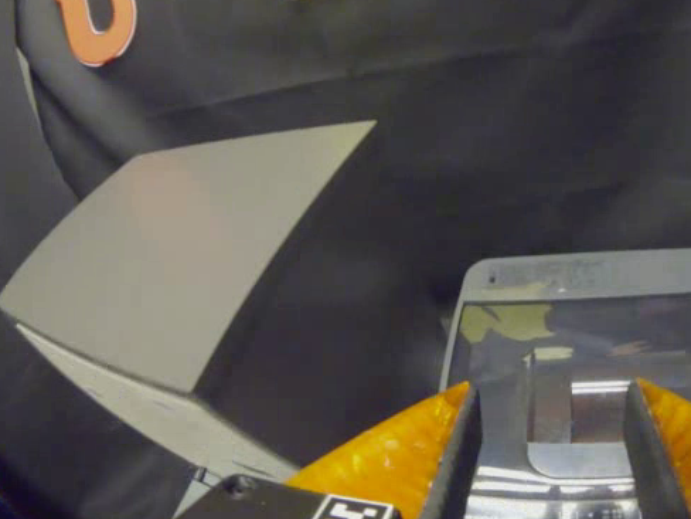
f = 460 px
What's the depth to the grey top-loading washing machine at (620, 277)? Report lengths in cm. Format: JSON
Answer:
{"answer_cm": 38.0}
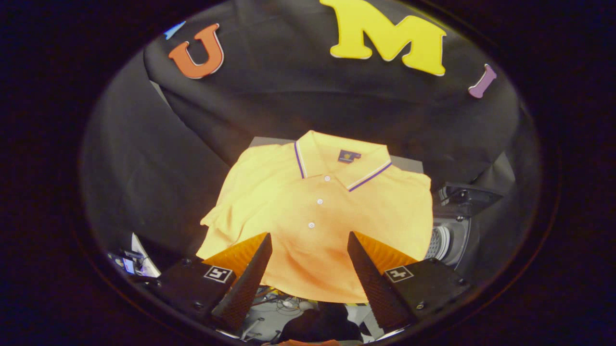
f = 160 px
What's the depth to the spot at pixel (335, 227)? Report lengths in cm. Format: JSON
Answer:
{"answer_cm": 20.3}
